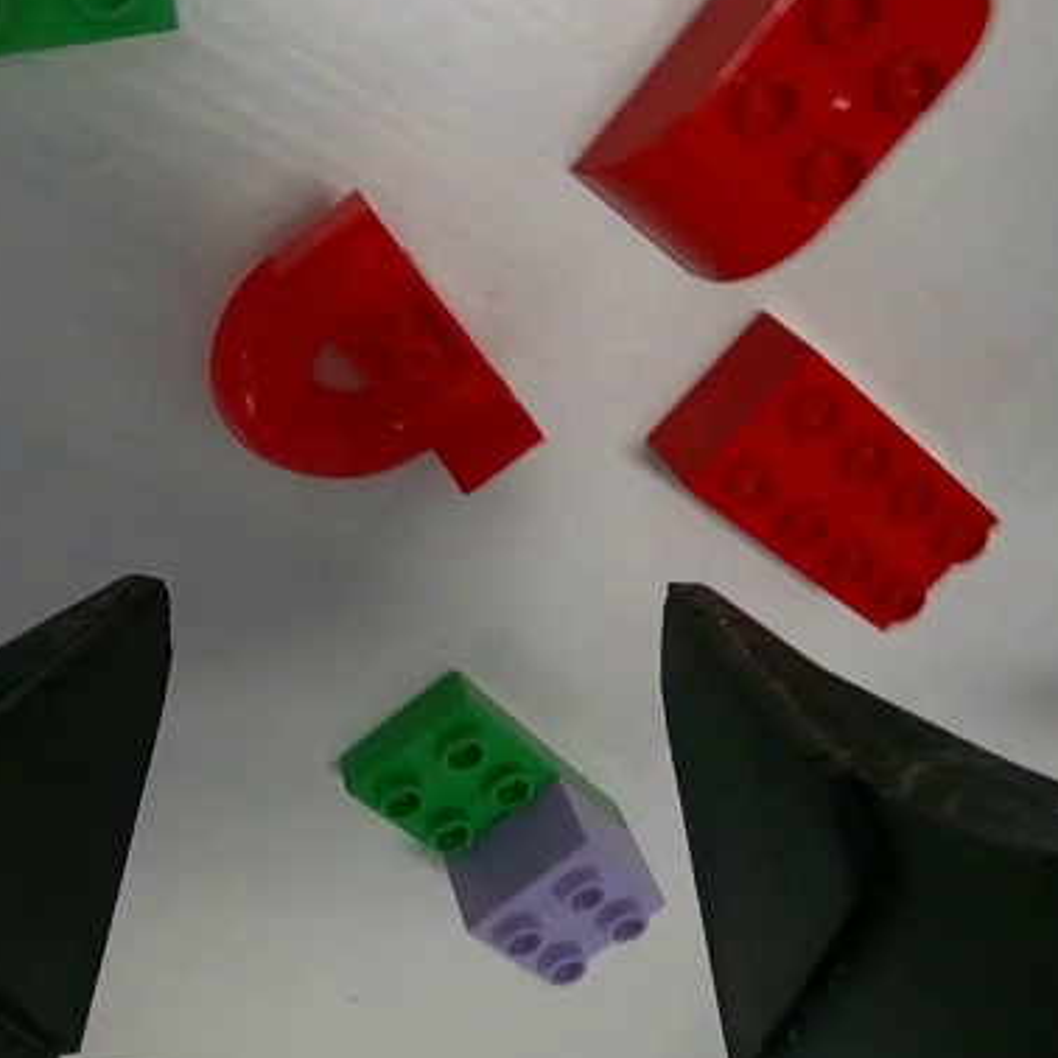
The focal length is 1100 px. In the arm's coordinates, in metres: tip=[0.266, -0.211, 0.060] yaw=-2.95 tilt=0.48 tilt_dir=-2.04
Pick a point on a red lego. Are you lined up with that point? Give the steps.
Red lego: at (852, 15)
Where the gripper would land: (344, 468)
Gap right in the image ≈ 0.074 m
Gap up in the image ≈ 0.069 m
Image right, in the arm's axes = (cos(yaw), sin(yaw)) = (cos(-2.95), sin(-2.95)) = (-0.982, -0.190)
Image up, in the arm's axes = (-sin(yaw), cos(yaw)) = (0.190, -0.982)
Move = gap right × image right + gap up × image up = 0.074 × (-0.982, -0.190) + 0.069 × (0.190, -0.982) = (-0.060, -0.082) m
Target = tip + move = (0.266, -0.211) + (-0.060, -0.082) = (0.206, -0.293) m
Length of the move = √((-0.060)² + (-0.082)²) = 0.102 m
Lined up (within 0.02 m)? 0.102 ≥ 0.02, so no
